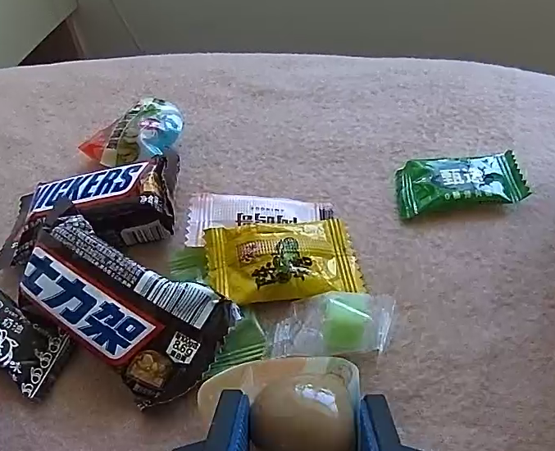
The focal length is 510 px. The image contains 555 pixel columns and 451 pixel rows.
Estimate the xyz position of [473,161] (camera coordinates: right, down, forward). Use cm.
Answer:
(7.1, -2.5, 17.3)

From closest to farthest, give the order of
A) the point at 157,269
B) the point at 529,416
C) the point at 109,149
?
the point at 529,416 → the point at 157,269 → the point at 109,149

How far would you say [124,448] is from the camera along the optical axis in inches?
5.05

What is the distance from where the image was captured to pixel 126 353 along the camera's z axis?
132 millimetres

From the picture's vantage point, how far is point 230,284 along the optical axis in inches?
5.89

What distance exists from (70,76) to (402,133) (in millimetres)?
191

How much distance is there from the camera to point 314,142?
0.20m

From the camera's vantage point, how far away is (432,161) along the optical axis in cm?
17.6

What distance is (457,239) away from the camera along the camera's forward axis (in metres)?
0.16

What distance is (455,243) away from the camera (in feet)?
0.52

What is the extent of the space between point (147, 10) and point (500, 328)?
2.214 feet

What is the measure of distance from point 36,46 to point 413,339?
2.265 ft

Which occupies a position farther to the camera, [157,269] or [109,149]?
[109,149]

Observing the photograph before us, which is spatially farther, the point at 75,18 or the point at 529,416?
the point at 75,18

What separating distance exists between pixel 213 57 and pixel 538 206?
17.6 cm

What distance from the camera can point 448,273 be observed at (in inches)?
5.93

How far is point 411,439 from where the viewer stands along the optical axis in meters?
0.12

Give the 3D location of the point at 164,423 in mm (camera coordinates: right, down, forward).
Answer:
(-32, 55, 132)

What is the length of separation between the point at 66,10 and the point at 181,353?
2.367 ft

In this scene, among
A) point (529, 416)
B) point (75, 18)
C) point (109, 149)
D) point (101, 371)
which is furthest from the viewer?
point (75, 18)

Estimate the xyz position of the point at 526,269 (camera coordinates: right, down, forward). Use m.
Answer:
(0.079, 0.013, 0.147)

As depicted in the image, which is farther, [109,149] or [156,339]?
[109,149]

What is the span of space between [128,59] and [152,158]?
0.407 ft
